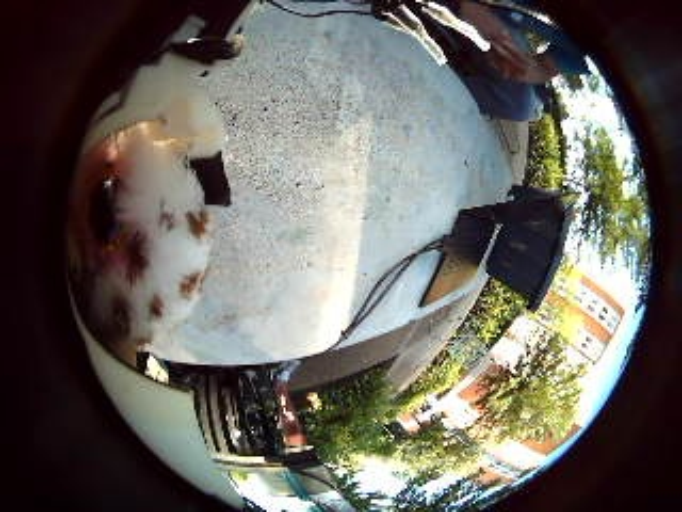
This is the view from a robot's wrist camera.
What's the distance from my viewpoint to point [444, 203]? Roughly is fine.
Point [444, 203] appears at a camera distance of 10 in.

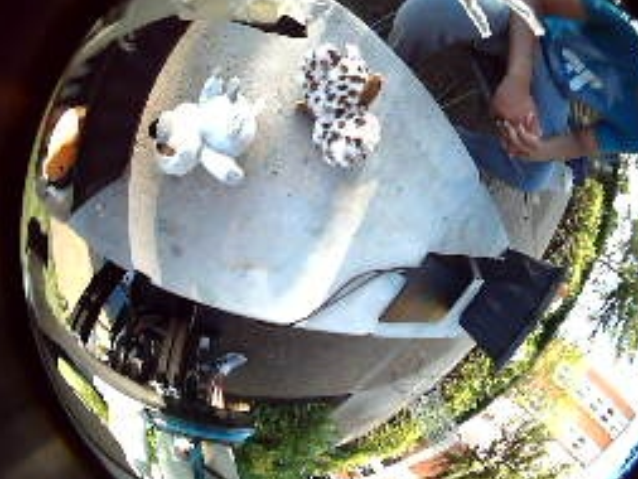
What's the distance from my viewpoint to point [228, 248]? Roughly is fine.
Point [228, 248] appears at a camera distance of 13 in.

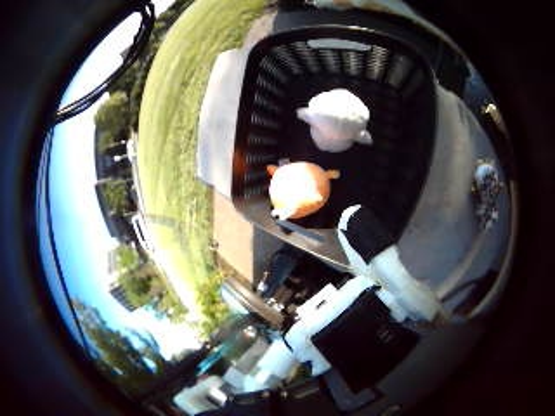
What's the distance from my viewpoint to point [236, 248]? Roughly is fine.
Point [236, 248] appears at a camera distance of 63 in.

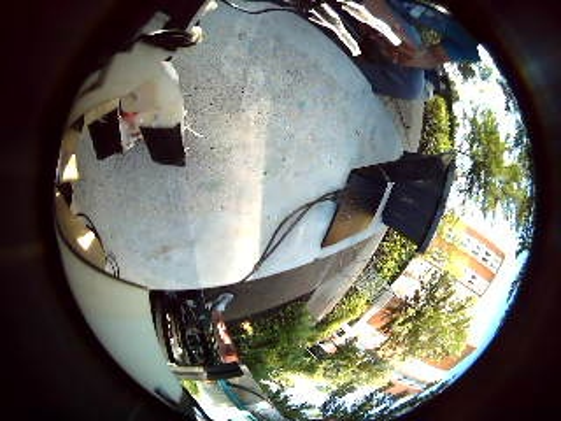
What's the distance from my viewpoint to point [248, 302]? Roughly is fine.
Point [248, 302] appears at a camera distance of 42 in.

